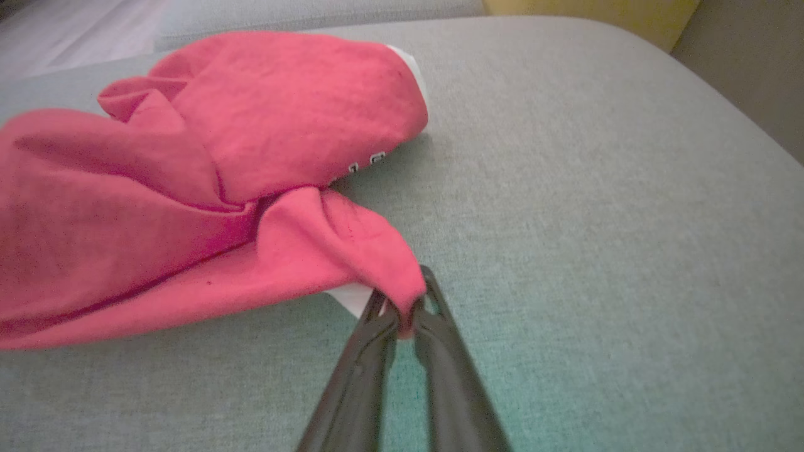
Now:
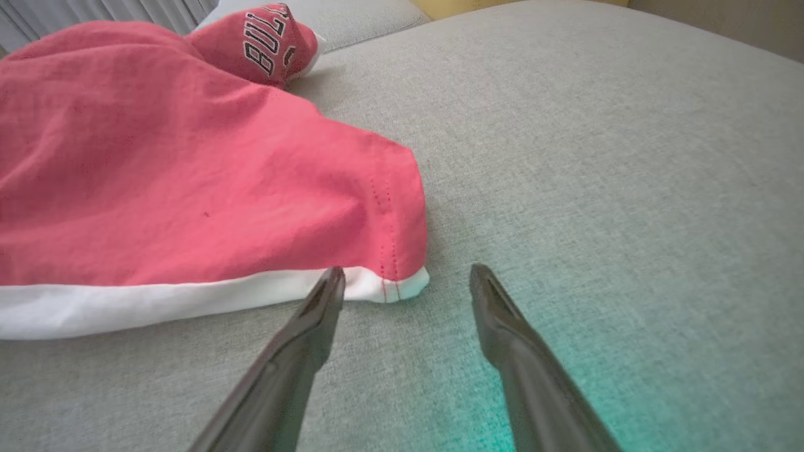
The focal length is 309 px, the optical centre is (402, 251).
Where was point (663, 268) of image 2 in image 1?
[623, 339]
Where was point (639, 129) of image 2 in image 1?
[643, 208]
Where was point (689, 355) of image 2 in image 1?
[621, 412]
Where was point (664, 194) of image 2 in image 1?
[644, 275]
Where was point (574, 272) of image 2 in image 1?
[554, 327]
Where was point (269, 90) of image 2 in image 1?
moved
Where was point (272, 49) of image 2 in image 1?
moved
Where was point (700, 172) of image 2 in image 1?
[680, 262]
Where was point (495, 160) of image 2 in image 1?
[515, 206]
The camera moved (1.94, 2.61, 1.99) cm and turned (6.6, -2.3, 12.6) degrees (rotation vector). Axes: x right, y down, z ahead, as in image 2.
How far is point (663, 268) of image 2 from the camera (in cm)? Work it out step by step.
Match in image 1: (623, 339)
Lens distortion: small
With the camera's turn undone = (623, 339) rotated by (-6.6, 2.3, -12.6) degrees = (669, 326)
Disparity in y = 326 − 268 = 58 px
Pixels from centre = 326 − 251 = 75 px
Depth = (focal length × move down − pixels from centre × move ahead) / disparity = (309 × 2.61 − 75 × 1.99) / 58 = (806.49 − 149.25) / 58 = 657.24 / 58 = 11.3 cm
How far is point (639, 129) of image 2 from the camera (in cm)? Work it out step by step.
Match in image 1: (643, 208)
Lens distortion: small
With the camera's turn undone = (643, 208) rotated by (-6.6, 2.3, -12.6) degrees = (647, 189)
Disparity in y = 189 − 129 = 60 px
Pixels from centre = 189 − 251 = -62 px
Depth = (focal length × move down − pixels from centre × move ahead) / disparity = (309 × 2.61 − (-62) × 1.99) / 60 = (806.49 − (-123.38)) / 60 = 929.87 / 60 = 15.5 cm
